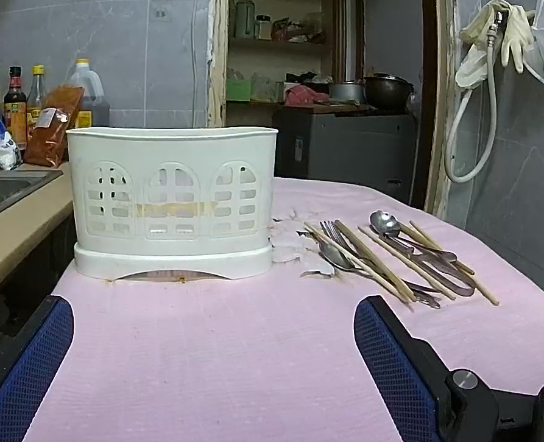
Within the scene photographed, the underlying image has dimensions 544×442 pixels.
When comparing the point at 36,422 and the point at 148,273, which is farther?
the point at 148,273

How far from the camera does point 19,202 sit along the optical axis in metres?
0.466

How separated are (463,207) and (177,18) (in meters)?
1.031

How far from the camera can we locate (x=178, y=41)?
84.4cm

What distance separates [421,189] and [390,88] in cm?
48.9

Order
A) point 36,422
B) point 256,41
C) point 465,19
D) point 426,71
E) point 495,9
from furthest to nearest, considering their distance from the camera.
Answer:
point 256,41 → point 426,71 → point 465,19 → point 495,9 → point 36,422

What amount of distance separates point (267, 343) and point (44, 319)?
0.174 meters

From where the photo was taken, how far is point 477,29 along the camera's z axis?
866 millimetres

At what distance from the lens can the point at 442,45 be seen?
3.307 ft

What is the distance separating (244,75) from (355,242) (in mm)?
1967

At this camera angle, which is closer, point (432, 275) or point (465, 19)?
point (432, 275)

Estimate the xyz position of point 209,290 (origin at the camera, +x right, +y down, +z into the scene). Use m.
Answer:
(-0.051, 0.058, 0.305)

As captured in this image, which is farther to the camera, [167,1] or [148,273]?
[167,1]

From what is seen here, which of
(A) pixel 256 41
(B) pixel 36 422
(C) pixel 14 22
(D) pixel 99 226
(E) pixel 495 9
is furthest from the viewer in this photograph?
(A) pixel 256 41

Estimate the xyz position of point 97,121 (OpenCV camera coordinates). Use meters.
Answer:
(-0.404, -0.234, 0.787)

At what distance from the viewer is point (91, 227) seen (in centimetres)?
29.6

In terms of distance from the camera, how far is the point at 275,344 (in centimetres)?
24.0

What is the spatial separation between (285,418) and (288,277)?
0.558 feet

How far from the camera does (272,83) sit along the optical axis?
2.156m

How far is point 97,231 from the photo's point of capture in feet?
0.972

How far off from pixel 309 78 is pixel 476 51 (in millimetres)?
1367

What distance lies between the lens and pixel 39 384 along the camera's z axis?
3.03 inches

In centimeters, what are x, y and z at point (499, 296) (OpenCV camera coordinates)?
(23.0, 7.6, 31.8)
